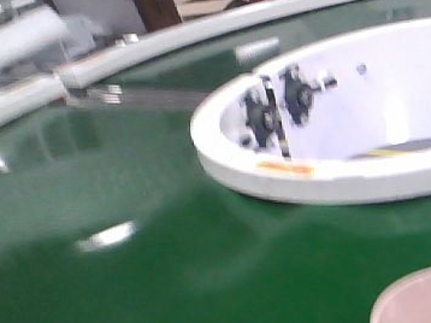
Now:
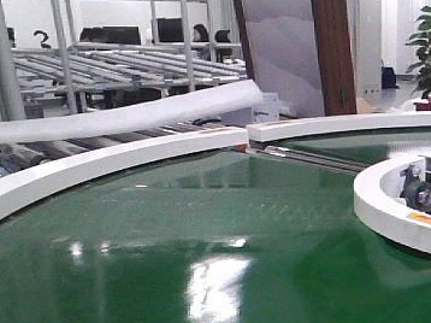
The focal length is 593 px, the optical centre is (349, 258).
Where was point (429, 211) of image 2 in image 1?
[280, 133]
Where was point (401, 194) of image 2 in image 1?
[247, 124]
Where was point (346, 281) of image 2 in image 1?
[208, 256]
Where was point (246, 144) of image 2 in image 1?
[64, 94]
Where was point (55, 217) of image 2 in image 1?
out of view
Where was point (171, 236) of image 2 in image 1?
[8, 246]
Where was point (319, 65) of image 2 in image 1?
out of view
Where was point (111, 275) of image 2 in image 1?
out of view
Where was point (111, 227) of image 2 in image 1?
out of view
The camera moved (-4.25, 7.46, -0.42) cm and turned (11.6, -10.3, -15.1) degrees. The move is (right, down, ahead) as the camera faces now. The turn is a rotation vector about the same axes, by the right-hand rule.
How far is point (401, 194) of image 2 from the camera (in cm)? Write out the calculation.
Same point in image 1: (247, 124)
Lens distortion: small
With the camera's turn undone = (247, 124) rotated by (-11.6, 10.3, 15.1) degrees = (376, 239)
Parallax in y = 239 - 194 = 45 px
Pixels from centre = 239 - 258 = -19 px
Depth = (focal length · move down - pixels from centre · move ahead) / parallax = (593 · 7.46 - (-19) · (-0.42)) / 45 = (4423.78 - 7.98) / 45 = 4415.8 / 45 = 98.1 cm
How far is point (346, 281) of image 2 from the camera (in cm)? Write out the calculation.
Same point in image 1: (208, 256)
Lens distortion: small
With the camera's turn undone = (208, 256) rotated by (-11.6, 10.3, 15.1) degrees = (305, 352)
Parallax in y = 352 - 281 = 71 px
Pixels from centre = 352 - 258 = 94 px
Depth = (focal length · move down - pixels from centre · move ahead) / parallax = (593 · 7.46 - 94 · (-0.42)) / 71 = (4423.78 - (-39.48)) / 71 = 4463.26 / 71 = 62.9 cm
